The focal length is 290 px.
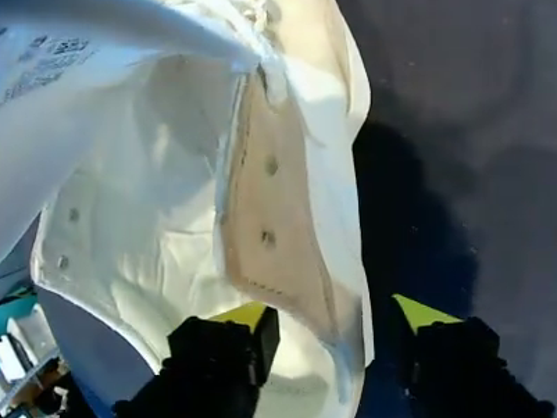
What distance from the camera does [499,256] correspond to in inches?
5.37

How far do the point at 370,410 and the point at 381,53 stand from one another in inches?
9.68

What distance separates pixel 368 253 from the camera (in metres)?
0.16

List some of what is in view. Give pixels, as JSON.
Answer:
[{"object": "bare tan footbed", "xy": [267, 222]}, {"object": "shoe", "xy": [175, 209]}]

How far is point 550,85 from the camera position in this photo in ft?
0.35

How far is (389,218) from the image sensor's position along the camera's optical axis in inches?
5.97

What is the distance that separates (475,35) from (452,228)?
0.384ft

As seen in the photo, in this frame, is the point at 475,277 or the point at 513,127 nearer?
the point at 513,127

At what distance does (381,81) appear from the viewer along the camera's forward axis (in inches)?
5.51

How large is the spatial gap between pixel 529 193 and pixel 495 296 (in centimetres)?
6.9

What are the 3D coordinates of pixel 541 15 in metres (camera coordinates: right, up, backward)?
(0.164, 0.127, -0.099)

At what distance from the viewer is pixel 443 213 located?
14.3 cm

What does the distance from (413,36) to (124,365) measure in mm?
368

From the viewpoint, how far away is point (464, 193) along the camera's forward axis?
137mm

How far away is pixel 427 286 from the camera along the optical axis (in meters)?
0.15

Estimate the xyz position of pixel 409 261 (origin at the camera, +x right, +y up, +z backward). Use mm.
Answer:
(73, -31, -152)
